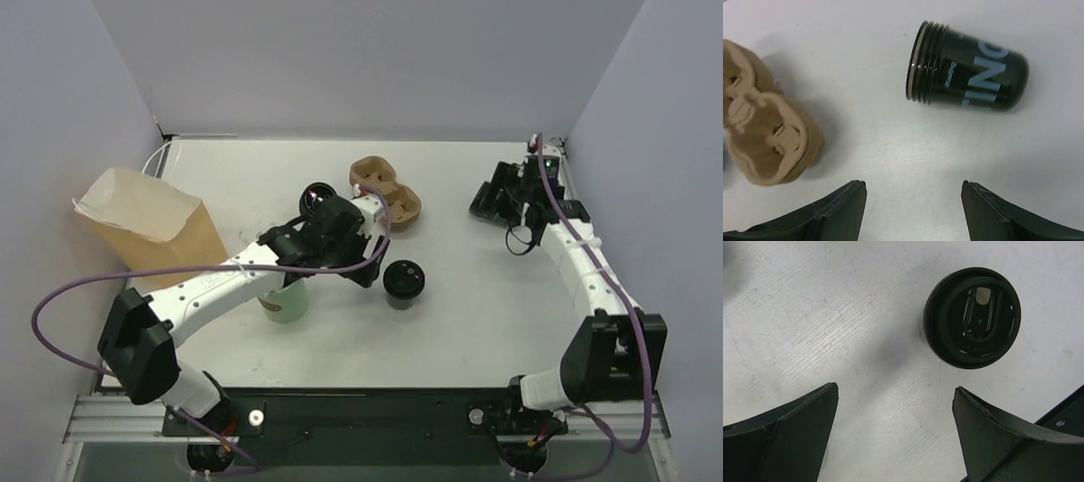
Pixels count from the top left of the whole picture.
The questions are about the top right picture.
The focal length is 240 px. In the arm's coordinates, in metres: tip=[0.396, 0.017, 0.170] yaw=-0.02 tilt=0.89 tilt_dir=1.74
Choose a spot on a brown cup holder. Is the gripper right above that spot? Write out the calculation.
Brown cup holder: pixel (769, 116)
Going straight down, the gripper lands at: (941, 160)
Error right in the picture ≈ -0.226 m
Error up in the picture ≈ 0.057 m
Picture right, in the arm's axes = (cos(yaw), sin(yaw)) = (cos(-0.02), sin(-0.02)) = (1.000, -0.020)
Picture up, in the arm's axes = (-sin(yaw), cos(yaw)) = (0.020, 1.000)
Move = error right · picture right + error up · picture up = -0.226 · (1.000, -0.020) + 0.057 · (0.020, 1.000) = (-0.225, 0.062) m
Goal = tip + move = (0.396, 0.017) + (-0.225, 0.062) = (0.171, 0.079) m
Length of the move = √((-0.225)² + 0.062²) = 0.233 m
Lined up (within 0.02 m)? 0.233 ≥ 0.02, so no
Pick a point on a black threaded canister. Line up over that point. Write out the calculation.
Black threaded canister: pixel (967, 67)
Going straight down, the gripper lands at: (941, 160)
Error right in the picture ≈ 0.034 m
Error up in the picture ≈ 0.098 m
Picture right, in the arm's axes = (cos(yaw), sin(yaw)) = (cos(-0.02), sin(-0.02)) = (1.000, -0.020)
Picture up, in the arm's axes = (-sin(yaw), cos(yaw)) = (0.020, 1.000)
Move = error right · picture right + error up · picture up = 0.034 · (1.000, -0.020) + 0.098 · (0.020, 1.000) = (0.036, 0.097) m
Goal = tip + move = (0.396, 0.017) + (0.036, 0.097) = (0.432, 0.114) m
Length of the move = √(0.036² + 0.097²) = 0.103 m
Lined up before the move (within 0.02 m)? 0.103 ≥ 0.02, so no
